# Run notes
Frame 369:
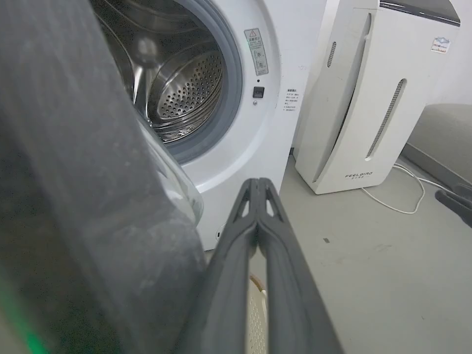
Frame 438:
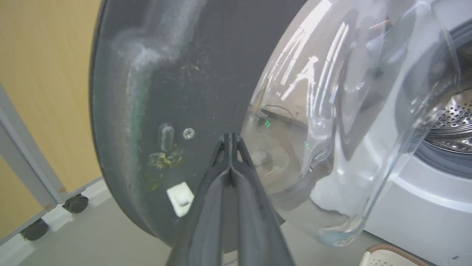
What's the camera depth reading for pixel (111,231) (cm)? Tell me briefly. From the lens, pixel (111,231) is about 57.0 centimetres away.
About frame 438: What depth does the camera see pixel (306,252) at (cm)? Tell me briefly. Pixel (306,252) appears at a camera distance of 52.6 centimetres.
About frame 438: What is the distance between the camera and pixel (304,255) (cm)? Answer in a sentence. The distance between the camera and pixel (304,255) comes out to 51.9 centimetres.
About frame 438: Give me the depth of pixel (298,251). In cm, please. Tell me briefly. The camera is separated from pixel (298,251) by 52.4 centimetres.
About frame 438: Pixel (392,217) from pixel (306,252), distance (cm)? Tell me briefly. The estimated distance from pixel (306,252) to pixel (392,217) is 26.2 centimetres.
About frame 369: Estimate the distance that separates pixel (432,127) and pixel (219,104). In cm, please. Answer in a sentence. Taking depth into account, pixel (432,127) and pixel (219,104) are 119.1 centimetres apart.
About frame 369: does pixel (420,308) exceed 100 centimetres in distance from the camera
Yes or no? no
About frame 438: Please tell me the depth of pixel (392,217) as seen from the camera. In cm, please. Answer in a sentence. From where the picture was taken, pixel (392,217) is about 47.6 centimetres away.
